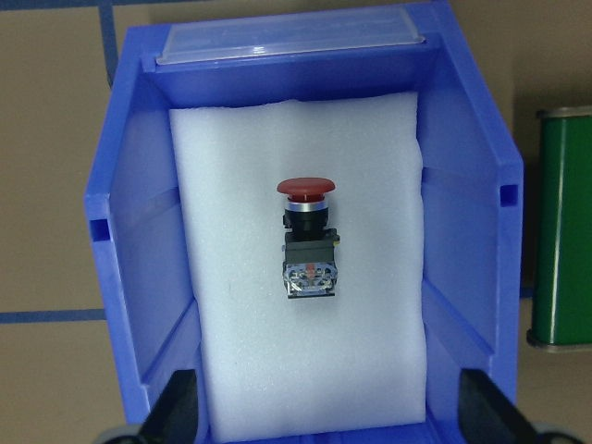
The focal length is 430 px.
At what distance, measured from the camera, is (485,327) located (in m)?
0.225

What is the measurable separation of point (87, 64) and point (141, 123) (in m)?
0.112

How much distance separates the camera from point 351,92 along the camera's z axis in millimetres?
292

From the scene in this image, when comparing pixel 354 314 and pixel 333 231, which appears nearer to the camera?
pixel 333 231

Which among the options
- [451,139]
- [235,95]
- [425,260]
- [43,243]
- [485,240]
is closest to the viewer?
[485,240]

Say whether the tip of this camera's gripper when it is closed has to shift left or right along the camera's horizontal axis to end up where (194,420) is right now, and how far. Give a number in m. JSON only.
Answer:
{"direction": "left", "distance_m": 0.047}

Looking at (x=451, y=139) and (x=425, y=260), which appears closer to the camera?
(x=451, y=139)

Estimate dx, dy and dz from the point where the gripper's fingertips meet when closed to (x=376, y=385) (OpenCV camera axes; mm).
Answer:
(49, 69, 176)

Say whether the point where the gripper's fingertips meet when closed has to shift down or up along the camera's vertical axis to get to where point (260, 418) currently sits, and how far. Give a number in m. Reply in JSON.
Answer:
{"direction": "down", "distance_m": 0.096}

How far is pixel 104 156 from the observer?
21.1cm

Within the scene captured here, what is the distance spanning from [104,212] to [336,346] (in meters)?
0.203

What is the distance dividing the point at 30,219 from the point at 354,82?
0.269 m

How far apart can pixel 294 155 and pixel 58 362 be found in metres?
0.267

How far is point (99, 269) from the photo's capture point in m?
0.203

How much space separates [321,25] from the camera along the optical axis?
26.3cm

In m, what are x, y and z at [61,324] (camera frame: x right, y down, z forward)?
(-0.197, 0.084, 0.356)

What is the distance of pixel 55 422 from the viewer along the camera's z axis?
0.374 m

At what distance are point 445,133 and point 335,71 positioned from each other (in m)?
0.078

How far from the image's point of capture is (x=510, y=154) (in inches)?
7.76

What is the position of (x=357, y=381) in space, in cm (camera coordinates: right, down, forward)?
(4.6, 12.3, 33.5)

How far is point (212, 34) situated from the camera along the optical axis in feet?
0.862

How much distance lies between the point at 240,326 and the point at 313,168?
0.130 m

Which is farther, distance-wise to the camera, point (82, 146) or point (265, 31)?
point (82, 146)

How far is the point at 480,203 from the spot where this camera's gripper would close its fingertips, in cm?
11.8

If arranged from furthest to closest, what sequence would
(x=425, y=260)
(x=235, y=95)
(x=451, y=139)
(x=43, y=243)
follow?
(x=43, y=243), (x=425, y=260), (x=235, y=95), (x=451, y=139)

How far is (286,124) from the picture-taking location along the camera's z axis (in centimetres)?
29.5

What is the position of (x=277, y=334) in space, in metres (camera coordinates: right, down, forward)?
(-0.016, 0.084, 0.327)
